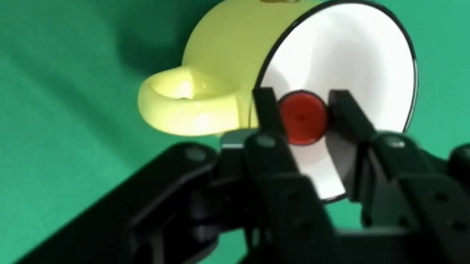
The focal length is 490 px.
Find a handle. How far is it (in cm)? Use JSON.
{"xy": [185, 101], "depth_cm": 20.7}
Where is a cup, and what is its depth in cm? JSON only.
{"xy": [345, 45], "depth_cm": 26.1}
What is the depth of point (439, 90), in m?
0.381
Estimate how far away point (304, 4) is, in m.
0.216
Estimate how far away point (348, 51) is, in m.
0.261
